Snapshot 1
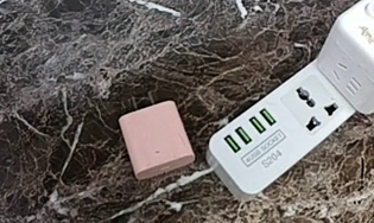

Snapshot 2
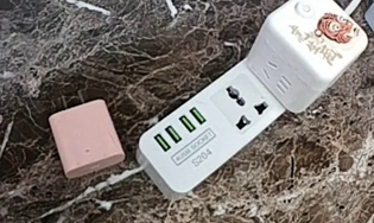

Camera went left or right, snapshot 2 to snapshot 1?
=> left
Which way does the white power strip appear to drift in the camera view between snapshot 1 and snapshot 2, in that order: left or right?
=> left
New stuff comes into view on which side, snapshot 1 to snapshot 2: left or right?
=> right
